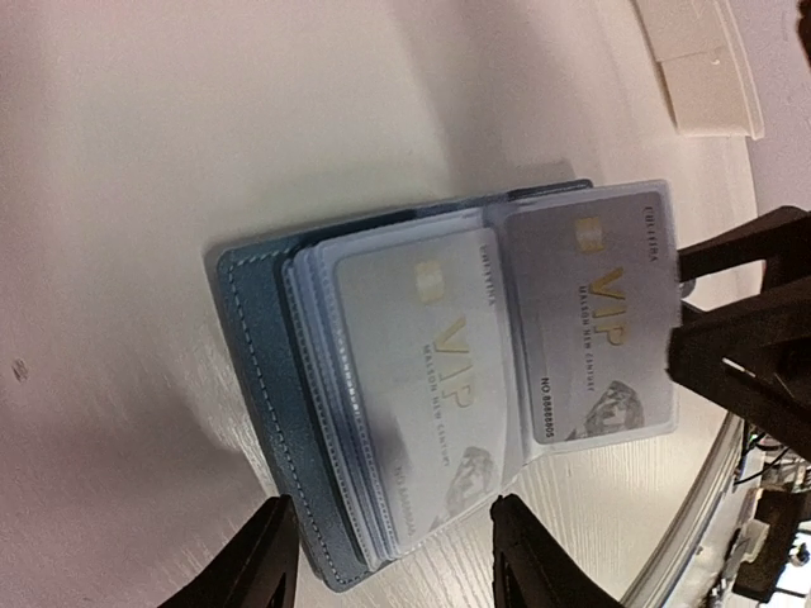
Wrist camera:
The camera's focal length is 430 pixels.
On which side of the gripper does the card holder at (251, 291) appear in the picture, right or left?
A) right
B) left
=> B
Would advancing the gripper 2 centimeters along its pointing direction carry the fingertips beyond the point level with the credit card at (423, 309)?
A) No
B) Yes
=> A
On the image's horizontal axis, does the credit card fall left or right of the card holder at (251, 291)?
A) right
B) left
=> A
